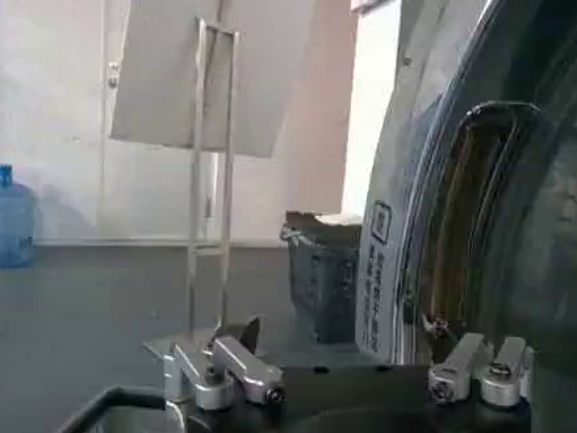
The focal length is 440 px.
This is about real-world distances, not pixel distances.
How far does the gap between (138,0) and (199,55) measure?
0.191 meters

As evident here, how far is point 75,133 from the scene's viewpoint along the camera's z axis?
2727 mm

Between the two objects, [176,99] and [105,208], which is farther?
[105,208]

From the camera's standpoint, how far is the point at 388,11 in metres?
1.580

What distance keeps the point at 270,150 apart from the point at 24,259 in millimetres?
1667

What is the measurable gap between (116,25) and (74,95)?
48.5 cm

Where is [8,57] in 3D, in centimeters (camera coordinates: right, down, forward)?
(-156.4, -89.0, 257.6)

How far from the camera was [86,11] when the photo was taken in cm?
264.2

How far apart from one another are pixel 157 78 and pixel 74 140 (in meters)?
1.800

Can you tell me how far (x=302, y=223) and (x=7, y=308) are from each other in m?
1.188

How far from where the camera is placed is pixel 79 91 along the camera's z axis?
8.842 ft

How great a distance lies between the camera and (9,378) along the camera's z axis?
123.4cm

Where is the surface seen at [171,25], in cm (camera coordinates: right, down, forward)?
(-30.1, -49.4, 116.3)

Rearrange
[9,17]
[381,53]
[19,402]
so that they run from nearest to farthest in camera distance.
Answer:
[19,402] → [381,53] → [9,17]

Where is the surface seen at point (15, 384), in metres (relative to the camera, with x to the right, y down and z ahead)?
(-0.725, 0.448, 1.204)

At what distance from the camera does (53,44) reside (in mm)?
2622

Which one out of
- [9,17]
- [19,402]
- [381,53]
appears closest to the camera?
[19,402]

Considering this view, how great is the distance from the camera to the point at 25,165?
2677 mm

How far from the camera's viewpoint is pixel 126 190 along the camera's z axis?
9.348ft

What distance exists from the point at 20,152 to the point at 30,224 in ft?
1.772

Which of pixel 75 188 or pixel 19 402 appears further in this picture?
pixel 75 188

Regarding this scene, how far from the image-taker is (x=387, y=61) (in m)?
1.596

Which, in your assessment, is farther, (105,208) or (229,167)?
(105,208)
